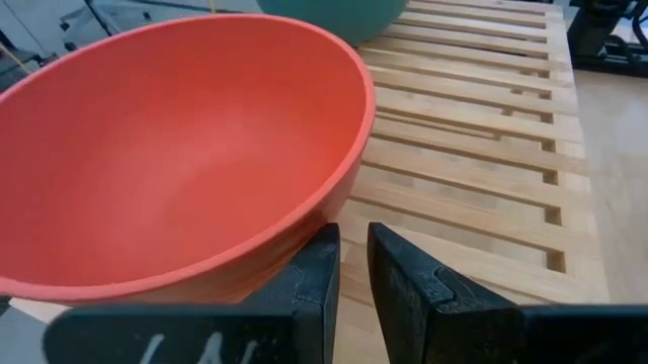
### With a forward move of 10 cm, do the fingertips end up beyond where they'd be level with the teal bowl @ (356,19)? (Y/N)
N

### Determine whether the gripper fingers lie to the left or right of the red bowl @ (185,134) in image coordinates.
right

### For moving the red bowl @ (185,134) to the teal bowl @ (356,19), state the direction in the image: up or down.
up

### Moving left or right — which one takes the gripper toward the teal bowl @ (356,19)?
right

